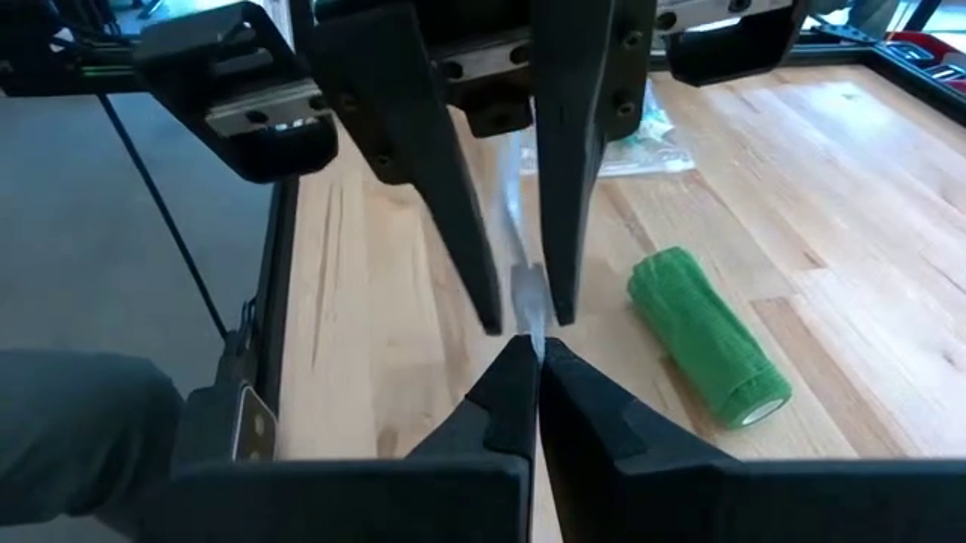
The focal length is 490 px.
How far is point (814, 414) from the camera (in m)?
0.291
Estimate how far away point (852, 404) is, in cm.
29.7
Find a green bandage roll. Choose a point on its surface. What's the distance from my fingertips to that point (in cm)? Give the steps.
Where the fingertips would meet: pixel (538, 357), depth: about 10.9 cm
Green bandage roll: pixel (743, 386), depth: about 25.9 cm
Ahead = object depth - fingertip depth = 25.9 - 10.9 = 15.0 cm
Right of the fingertips: about 12.4 cm
Down from the fingertips: about 4.2 cm
Straight-line distance = sqrt(ahead^2 + right^2 + down^2) = sqrt(15.0^2 + 12.4^2 + 4.2^2) = 19.9 cm
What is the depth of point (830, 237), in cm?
40.6
